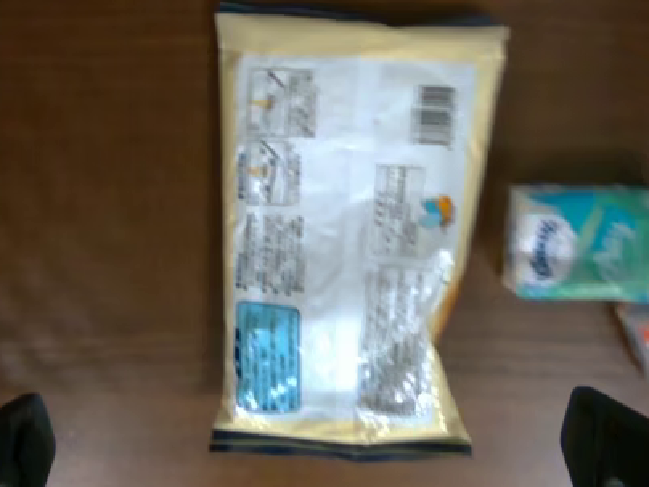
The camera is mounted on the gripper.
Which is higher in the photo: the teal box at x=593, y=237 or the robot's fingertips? The teal box at x=593, y=237.
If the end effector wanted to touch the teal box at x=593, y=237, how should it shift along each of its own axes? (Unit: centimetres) Right 13.1 centimetres, down 3.3 centimetres and forward 14.4 centimetres.
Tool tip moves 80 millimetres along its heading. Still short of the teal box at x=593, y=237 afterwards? Yes.
